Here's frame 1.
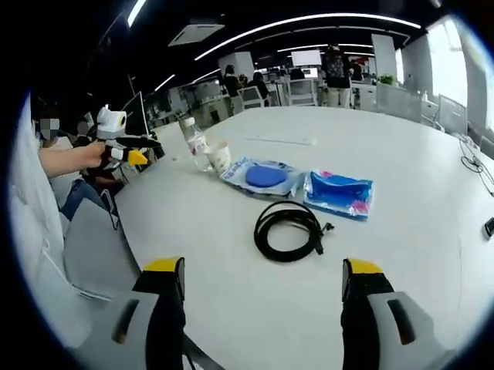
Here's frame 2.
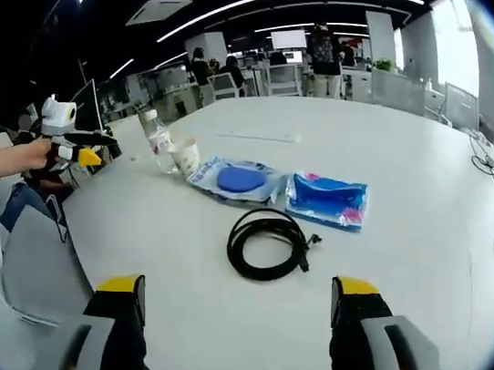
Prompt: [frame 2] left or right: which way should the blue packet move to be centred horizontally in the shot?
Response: Left

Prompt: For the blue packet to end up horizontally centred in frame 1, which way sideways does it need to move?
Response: Left

